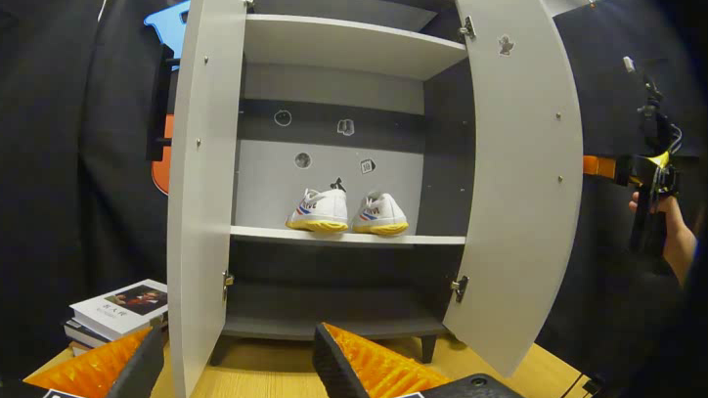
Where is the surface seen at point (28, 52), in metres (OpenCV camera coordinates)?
(-0.765, -0.449, 0.369)

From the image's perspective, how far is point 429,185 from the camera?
77.3 cm

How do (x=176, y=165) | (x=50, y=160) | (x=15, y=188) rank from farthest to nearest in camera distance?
(x=50, y=160) > (x=15, y=188) > (x=176, y=165)

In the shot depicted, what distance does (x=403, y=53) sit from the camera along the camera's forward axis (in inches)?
24.15

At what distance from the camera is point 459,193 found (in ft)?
2.054

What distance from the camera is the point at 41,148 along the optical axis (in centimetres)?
49.1

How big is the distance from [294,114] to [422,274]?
0.533m

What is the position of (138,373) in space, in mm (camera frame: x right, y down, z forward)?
(-76, 81, 82)

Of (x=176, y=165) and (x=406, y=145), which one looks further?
(x=406, y=145)

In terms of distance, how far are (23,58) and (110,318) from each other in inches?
30.51

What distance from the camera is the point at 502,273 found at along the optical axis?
44.0 cm

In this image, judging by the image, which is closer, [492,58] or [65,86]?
[492,58]

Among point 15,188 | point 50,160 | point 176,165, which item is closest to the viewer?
point 176,165

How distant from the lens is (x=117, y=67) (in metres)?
0.694

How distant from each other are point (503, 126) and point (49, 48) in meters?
1.085

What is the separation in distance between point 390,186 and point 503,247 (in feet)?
1.345

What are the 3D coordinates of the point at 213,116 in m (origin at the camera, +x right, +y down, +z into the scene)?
(-0.149, -0.104, 0.306)

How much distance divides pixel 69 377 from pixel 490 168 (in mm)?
576

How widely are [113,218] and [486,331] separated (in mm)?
1011

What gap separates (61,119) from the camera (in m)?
0.549

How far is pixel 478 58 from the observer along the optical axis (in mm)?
511

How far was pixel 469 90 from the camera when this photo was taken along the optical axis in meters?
0.573

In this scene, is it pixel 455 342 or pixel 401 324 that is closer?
pixel 401 324
